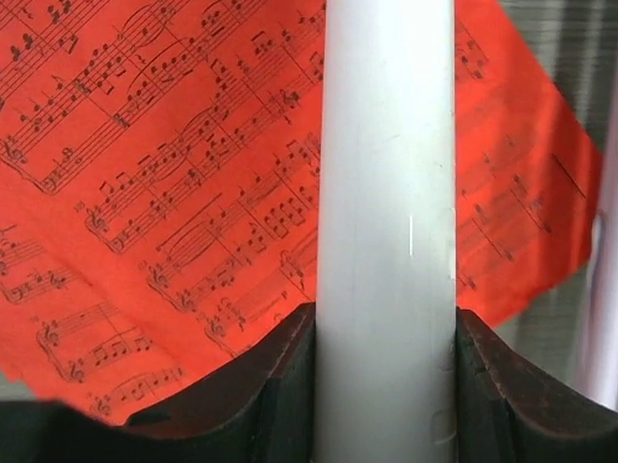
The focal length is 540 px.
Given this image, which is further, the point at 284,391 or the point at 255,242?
the point at 255,242

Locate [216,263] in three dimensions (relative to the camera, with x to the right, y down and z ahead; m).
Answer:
(-0.039, 0.014, 0.242)

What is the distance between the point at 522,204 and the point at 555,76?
56 mm

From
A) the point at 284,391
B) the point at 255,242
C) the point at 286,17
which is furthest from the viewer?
the point at 255,242

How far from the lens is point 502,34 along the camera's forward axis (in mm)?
210

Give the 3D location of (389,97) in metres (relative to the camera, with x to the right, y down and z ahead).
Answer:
(0.019, -0.031, 0.122)

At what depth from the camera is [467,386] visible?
98 mm

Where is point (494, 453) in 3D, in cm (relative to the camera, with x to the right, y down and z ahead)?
(2.6, 3.1, 7.1)

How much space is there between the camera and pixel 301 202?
0.772 feet

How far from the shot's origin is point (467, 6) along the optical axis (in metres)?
0.208

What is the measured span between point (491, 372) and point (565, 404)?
0.058 feet

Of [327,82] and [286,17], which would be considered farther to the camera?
[286,17]

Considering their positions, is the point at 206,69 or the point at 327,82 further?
the point at 206,69

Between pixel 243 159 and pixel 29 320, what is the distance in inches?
4.59

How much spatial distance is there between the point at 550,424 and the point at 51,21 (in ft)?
0.697

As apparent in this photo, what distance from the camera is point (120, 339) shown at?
0.252 meters

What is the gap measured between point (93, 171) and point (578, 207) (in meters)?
0.207

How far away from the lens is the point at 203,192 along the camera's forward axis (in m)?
0.234

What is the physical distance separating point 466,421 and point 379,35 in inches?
3.44

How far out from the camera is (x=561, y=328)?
251mm

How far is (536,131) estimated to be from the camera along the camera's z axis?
0.220m

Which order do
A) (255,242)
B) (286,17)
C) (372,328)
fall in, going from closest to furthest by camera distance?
(372,328)
(286,17)
(255,242)

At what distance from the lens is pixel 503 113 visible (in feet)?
0.719
